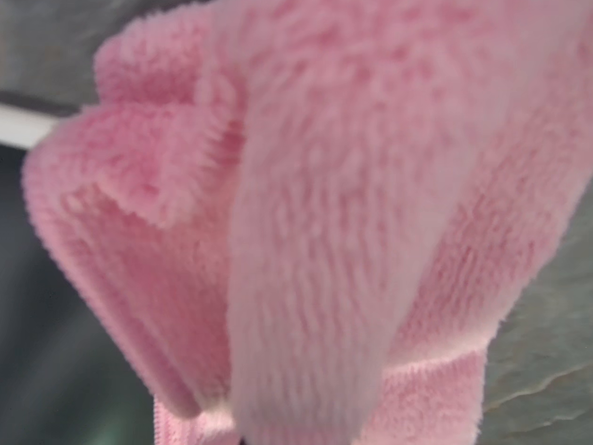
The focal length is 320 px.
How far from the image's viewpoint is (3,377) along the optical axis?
0.374ft

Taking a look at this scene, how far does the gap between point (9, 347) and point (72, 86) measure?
9.0cm

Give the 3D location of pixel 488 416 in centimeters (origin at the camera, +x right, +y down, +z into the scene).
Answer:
(7.4, 6.9, 12.9)

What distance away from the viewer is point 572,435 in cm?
13.5

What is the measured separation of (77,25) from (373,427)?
126mm

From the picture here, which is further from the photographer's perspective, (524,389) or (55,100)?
(524,389)

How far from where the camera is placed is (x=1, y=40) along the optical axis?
2.75 inches

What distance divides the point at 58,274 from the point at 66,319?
1.6cm

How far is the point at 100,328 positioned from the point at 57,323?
14 millimetres

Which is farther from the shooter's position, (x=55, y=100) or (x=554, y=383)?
(x=554, y=383)

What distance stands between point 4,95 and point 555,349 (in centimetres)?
18.0

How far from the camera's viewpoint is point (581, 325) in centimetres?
11.0

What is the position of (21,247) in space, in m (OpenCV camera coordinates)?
(-0.081, 0.007, 0.091)

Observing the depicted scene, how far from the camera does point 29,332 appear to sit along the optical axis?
0.344 feet

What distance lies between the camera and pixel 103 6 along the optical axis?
6.7 centimetres

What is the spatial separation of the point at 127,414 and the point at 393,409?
0.099 m

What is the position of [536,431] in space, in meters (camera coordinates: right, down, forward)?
(0.095, 0.077, 0.134)

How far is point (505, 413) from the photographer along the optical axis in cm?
12.9

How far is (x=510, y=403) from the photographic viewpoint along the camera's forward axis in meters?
0.126

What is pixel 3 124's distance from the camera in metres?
0.077
